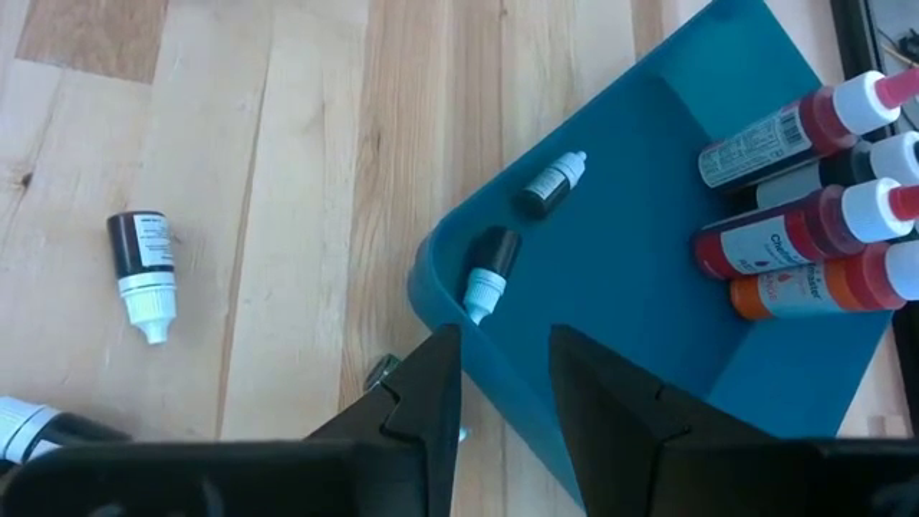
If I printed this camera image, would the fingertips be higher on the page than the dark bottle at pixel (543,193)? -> No
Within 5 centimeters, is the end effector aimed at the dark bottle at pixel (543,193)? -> Yes
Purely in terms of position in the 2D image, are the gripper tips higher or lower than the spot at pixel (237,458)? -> Higher
